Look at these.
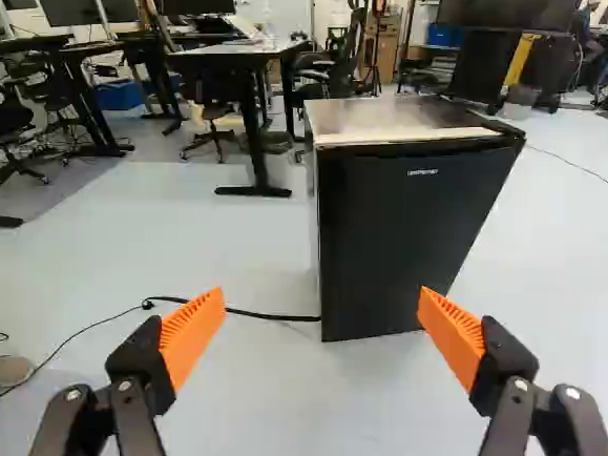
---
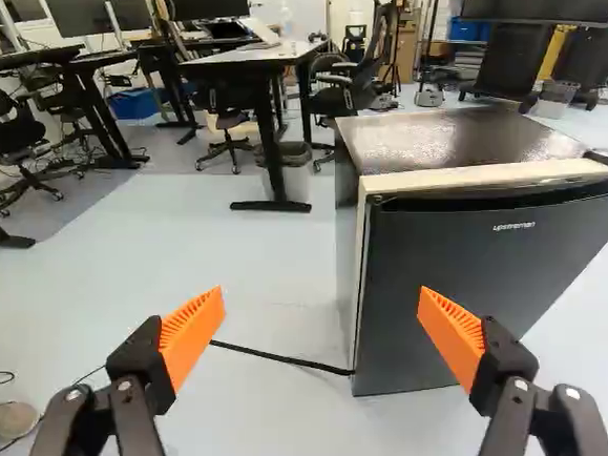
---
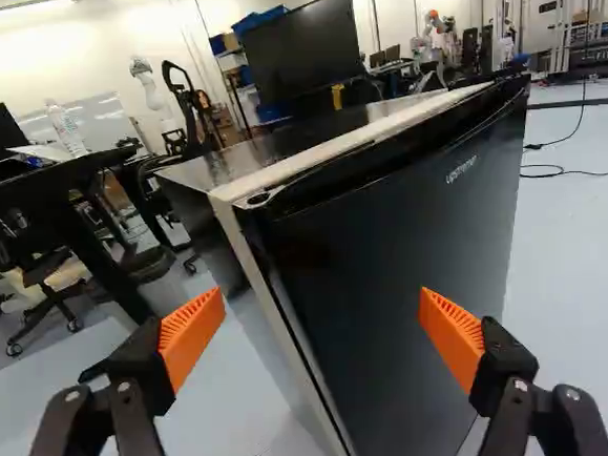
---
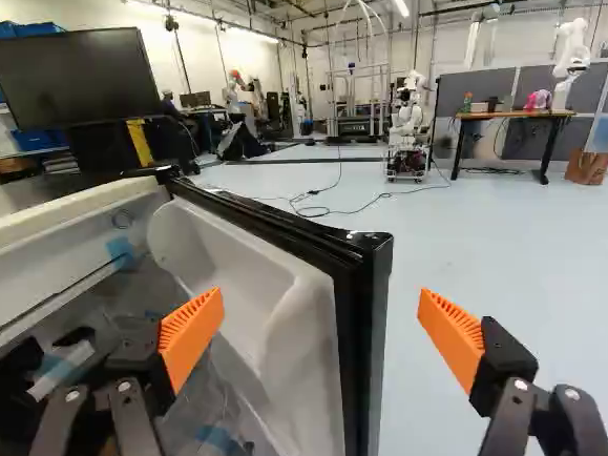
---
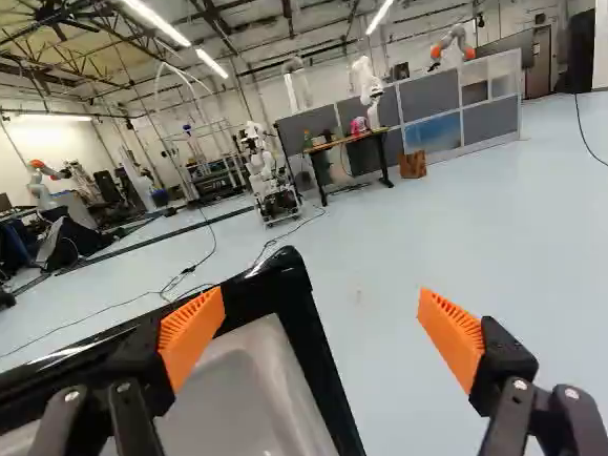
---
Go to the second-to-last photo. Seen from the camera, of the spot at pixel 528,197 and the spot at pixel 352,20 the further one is the spot at pixel 352,20.
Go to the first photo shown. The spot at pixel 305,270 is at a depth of 1214 mm.
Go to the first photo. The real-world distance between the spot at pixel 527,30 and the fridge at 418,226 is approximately 3339 mm.
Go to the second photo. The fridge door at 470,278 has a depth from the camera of 453 mm.
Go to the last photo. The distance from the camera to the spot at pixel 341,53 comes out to 7066 mm.
